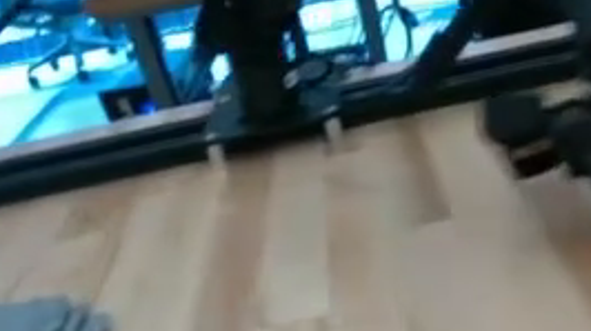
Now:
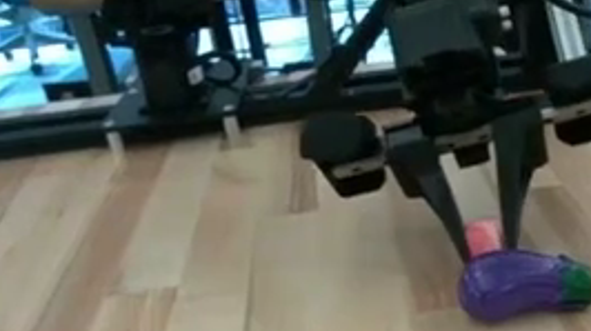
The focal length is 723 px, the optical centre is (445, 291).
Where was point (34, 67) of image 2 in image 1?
[80, 74]
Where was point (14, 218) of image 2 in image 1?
[132, 247]
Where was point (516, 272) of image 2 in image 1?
out of view
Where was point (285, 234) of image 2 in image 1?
[427, 247]
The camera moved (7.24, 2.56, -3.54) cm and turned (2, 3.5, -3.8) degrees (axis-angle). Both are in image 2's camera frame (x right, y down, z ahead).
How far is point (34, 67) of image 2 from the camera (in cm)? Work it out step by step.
Match in image 1: (80, 74)
Lens distortion: small
With the camera's turn undone = (80, 74) rotated by (-2, -3.5, 3.8) degrees = (42, 69)
Shift in x = 42 - 34 = 8 px, too small to triangulate
Depth ≈ 381.2 cm
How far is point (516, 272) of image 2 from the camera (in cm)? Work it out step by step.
Match in image 1: out of view, so can't triangulate
Depth ≈ 38.3 cm
